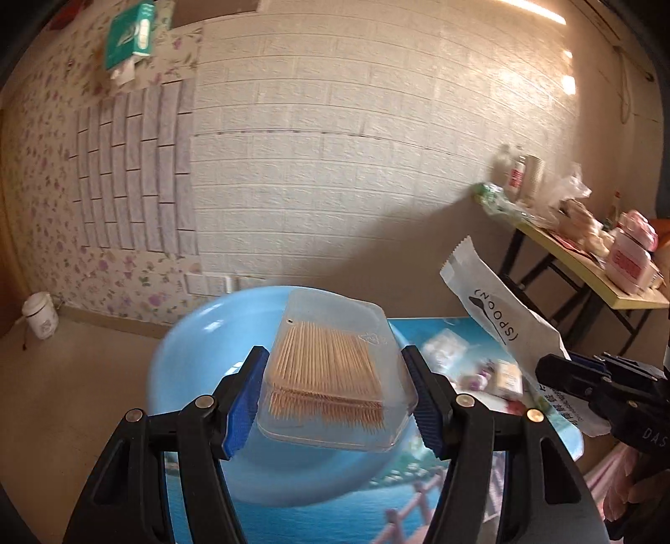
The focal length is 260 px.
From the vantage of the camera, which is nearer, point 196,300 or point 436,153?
point 436,153

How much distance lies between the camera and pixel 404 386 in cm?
10.6

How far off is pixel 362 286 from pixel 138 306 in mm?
980

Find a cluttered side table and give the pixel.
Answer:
(586, 268)

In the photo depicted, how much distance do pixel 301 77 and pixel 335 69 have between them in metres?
0.094

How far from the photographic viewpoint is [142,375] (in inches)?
33.75

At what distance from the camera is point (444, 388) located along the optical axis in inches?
3.53

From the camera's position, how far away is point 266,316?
12.63 inches

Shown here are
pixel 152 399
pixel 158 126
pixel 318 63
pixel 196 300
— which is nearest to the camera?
pixel 152 399

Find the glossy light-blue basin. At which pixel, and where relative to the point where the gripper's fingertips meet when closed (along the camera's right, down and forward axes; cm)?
(189, 368), offset (-15.5, 5.6, 10.3)

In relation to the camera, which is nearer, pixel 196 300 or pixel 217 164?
pixel 217 164

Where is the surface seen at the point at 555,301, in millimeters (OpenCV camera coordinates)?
(807, 66, 682)

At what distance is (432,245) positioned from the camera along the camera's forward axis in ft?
2.708

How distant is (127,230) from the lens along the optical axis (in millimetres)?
719

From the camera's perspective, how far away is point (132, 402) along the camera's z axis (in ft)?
2.432

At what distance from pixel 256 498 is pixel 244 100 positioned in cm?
80.3

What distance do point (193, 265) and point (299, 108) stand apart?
2.062 feet

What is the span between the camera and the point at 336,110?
1.924 feet

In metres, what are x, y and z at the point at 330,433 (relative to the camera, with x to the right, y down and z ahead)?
(-0.002, 0.065, 0.098)
